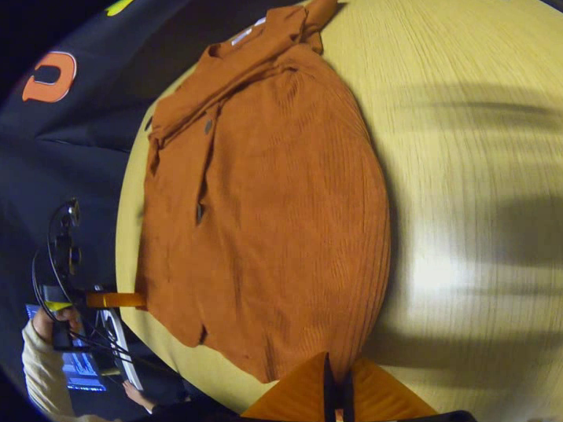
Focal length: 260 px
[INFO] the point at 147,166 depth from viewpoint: 45.8 cm
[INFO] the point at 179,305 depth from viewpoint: 29.8 cm
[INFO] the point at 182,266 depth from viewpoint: 30.0 cm
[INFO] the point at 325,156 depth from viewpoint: 18.8 cm
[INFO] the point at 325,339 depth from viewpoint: 14.8 cm
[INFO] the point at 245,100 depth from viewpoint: 28.6 cm
